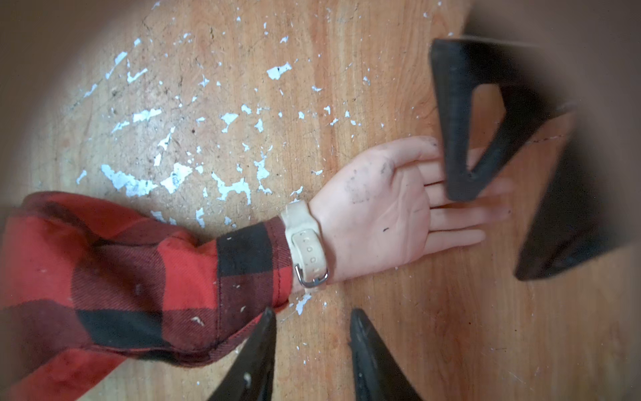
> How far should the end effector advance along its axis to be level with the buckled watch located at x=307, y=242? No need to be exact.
5 cm
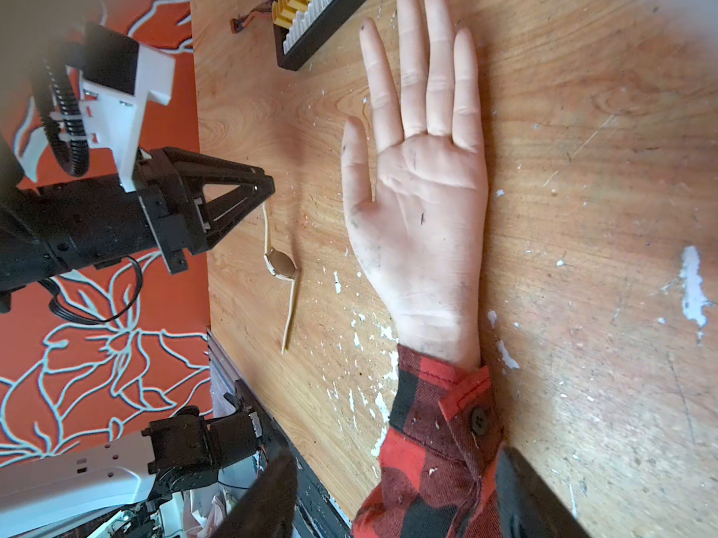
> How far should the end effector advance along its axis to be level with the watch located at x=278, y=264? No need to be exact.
29 cm
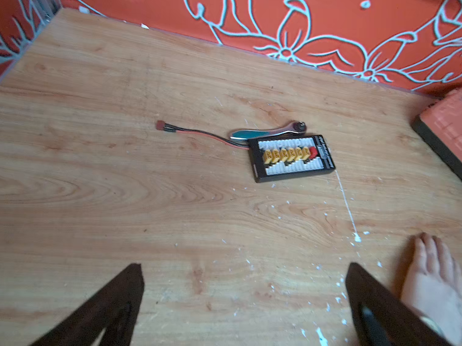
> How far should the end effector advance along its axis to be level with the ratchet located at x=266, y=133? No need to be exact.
28 cm
